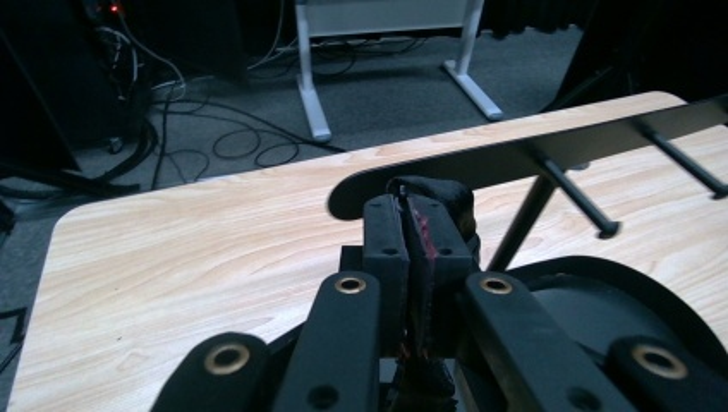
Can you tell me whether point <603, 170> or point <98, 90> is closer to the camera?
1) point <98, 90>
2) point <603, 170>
2)

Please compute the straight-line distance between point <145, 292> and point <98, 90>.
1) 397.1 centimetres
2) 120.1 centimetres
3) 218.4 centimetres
2)

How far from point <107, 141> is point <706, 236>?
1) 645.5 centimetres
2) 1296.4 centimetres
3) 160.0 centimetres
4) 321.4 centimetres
3)

